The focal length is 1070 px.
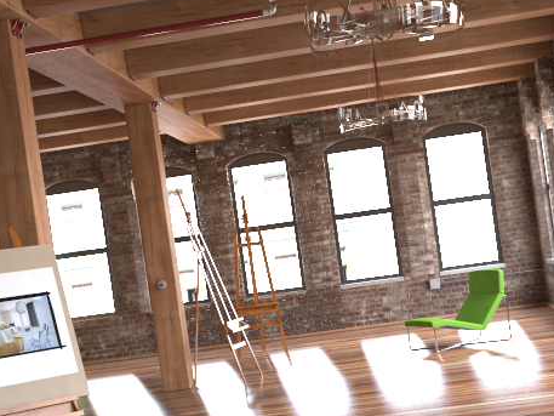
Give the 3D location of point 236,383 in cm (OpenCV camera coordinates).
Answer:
(-42, 185, 1123)

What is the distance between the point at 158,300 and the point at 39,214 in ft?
14.4

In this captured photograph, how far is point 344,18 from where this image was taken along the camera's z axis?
520cm

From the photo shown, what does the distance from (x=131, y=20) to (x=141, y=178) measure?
3.18 m

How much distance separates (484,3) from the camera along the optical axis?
9713 mm

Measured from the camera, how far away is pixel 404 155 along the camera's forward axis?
16027mm

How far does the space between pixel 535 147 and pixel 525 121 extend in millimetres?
387

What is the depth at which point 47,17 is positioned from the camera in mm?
7635

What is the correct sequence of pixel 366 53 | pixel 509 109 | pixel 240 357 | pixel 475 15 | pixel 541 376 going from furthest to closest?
pixel 509 109
pixel 240 357
pixel 475 15
pixel 541 376
pixel 366 53

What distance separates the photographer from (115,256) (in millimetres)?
16423

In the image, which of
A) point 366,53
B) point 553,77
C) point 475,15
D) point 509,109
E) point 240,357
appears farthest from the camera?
point 509,109

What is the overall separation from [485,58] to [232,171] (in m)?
5.07

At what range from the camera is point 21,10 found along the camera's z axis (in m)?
7.04

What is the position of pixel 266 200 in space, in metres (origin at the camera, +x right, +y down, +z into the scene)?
(-0.17, -0.11, 16.39)

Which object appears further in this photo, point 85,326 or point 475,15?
point 85,326

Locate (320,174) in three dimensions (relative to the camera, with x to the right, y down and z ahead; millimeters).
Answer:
(654, -505, 16167)

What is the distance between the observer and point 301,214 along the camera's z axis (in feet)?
53.0

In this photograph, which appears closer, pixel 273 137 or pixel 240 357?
pixel 240 357

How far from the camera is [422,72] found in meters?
12.7

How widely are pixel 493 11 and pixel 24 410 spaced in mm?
5763

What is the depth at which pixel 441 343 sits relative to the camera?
12.4m

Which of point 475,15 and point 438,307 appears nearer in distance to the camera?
point 475,15

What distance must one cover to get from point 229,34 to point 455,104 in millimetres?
6741
